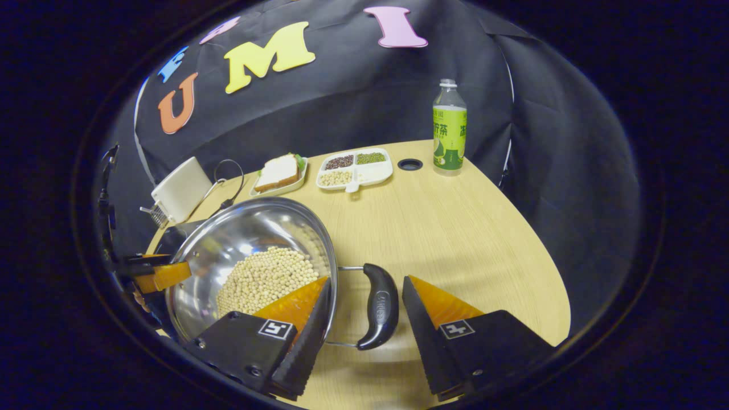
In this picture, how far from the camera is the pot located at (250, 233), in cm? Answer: 22.9 centimeters
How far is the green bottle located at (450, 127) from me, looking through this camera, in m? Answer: 0.257 meters
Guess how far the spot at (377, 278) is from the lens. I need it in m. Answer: 0.124 meters
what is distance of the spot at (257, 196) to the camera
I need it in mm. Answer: 357 millimeters
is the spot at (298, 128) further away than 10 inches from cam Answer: yep
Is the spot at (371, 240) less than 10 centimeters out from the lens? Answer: nope
